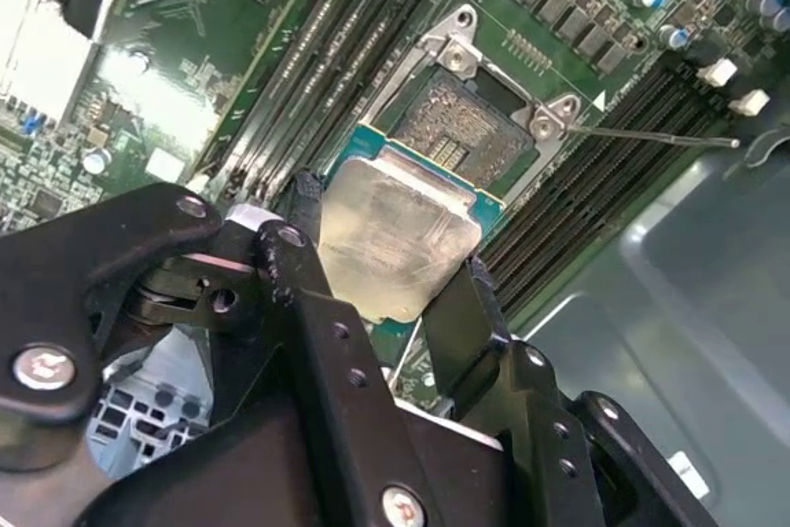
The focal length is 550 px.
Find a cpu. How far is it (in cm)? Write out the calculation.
Pixel: (399, 231)
Opposite edges: (322, 195), (454, 272)
Size in pixels = sqrt((454 - 322)**2 + (272 - 195)**2) = 153 px
Real size ~ 4.2 cm
Depth = focal length * real size / size in pixels = 550 * 4.2 / 153 = 15.1 cm
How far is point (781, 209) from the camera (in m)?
0.195
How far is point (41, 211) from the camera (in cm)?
23.9
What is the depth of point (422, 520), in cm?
6.2
